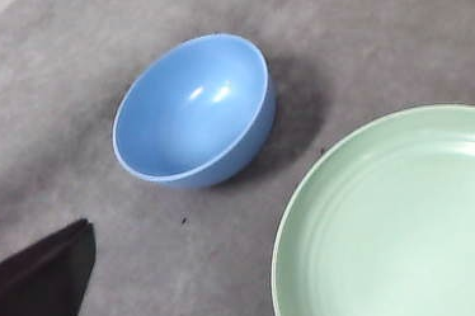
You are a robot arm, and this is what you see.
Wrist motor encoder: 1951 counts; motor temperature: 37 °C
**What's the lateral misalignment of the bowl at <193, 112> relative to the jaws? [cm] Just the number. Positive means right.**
-9.5

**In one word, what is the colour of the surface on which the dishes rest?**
Grey

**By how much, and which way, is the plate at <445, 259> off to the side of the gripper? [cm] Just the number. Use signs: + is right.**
8.6

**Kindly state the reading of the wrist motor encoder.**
1951 counts

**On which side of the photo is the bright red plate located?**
The plate is pale green, on the right.

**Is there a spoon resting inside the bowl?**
No, there is no spoon inside the bowl.

